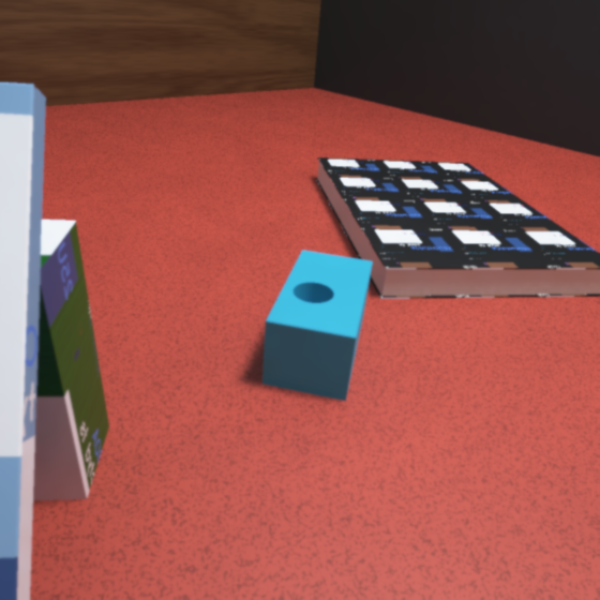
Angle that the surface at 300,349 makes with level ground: 90°
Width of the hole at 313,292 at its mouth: 20 mm
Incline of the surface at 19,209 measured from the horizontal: 57°
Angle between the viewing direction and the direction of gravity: 59°
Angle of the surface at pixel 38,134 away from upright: 0°
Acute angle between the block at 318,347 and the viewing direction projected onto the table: 10°
